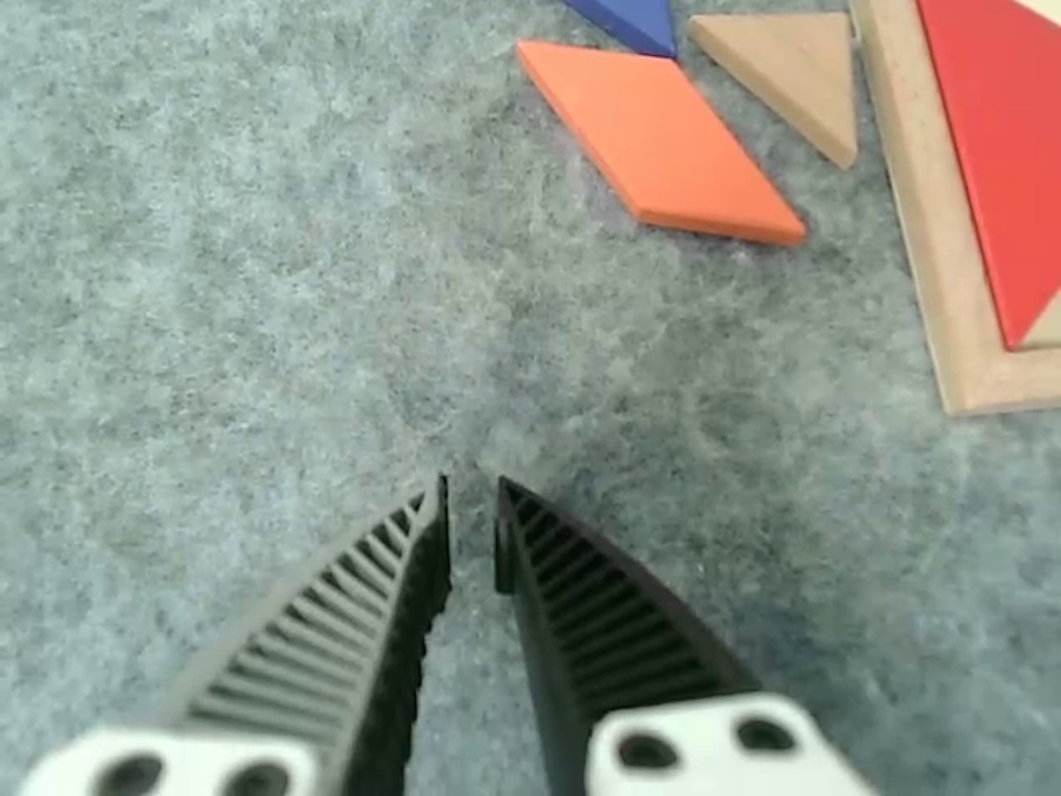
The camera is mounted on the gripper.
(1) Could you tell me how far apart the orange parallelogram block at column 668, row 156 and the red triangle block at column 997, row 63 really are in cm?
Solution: Somewhere around 7.1 cm.
